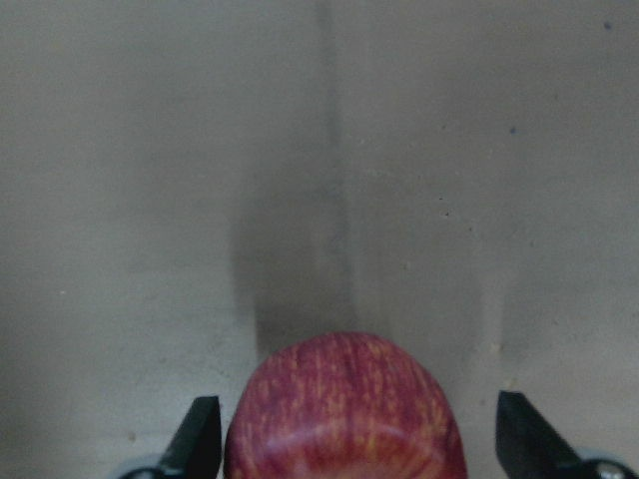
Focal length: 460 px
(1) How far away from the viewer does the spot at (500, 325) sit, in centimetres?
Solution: Roughly 16.3 centimetres from the viewpoint.
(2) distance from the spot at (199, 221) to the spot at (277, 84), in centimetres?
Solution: Best guess: 5.5 centimetres.
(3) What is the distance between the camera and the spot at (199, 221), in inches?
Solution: I'd estimate 6.5 inches.
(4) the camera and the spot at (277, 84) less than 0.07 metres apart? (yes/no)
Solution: no
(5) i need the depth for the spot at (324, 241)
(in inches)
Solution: Roughly 6.4 inches.
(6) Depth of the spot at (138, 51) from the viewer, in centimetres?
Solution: The camera is 16.1 centimetres from the spot at (138, 51).
